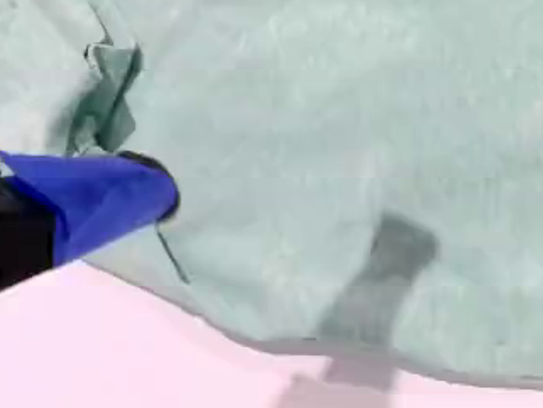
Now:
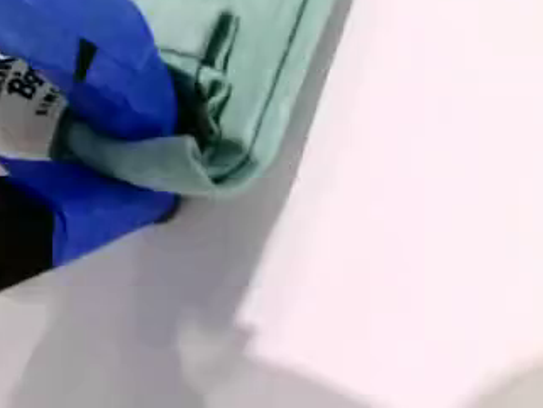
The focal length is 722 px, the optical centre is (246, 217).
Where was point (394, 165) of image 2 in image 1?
out of view
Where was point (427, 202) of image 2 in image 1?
out of view
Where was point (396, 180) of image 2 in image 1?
out of view
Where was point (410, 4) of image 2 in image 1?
out of view
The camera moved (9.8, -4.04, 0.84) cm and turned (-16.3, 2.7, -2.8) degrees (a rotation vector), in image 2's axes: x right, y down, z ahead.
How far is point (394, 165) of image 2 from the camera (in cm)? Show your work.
Match in image 1: out of view, so can't triangulate
Depth ≈ 9.9 cm
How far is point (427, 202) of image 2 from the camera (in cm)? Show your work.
Match in image 1: out of view, so can't triangulate
Depth ≈ 9.7 cm
